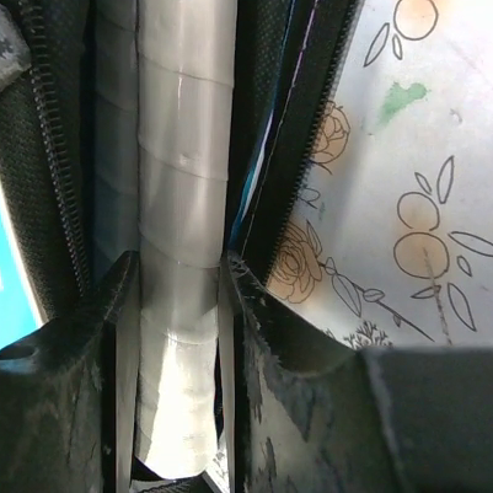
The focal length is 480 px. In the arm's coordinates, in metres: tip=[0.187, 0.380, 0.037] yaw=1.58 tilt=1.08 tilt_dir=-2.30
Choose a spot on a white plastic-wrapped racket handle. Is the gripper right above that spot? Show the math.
White plastic-wrapped racket handle: at (187, 0)
Where the gripper would land: (177, 265)
Gap right in the picture ≈ 0.024 m
Gap up in the picture ≈ 0.072 m
Picture right, in the arm's axes = (cos(yaw), sin(yaw)) = (cos(1.58), sin(1.58)) = (-0.009, 1.000)
Picture up, in the arm's axes = (-sin(yaw), cos(yaw)) = (-1.000, -0.009)
Move = gap right × picture right + gap up × picture up = 0.024 × (-0.009, 1.000) + 0.072 × (-1.000, -0.009) = (-0.072, 0.023) m
New position = tip + move = (0.187, 0.380) + (-0.072, 0.023) = (0.115, 0.403) m
Length of the move = √((-0.072)² + 0.023²) = 0.076 m
Lined up (within 0.02 m)? 0.076 ≥ 0.02, so no
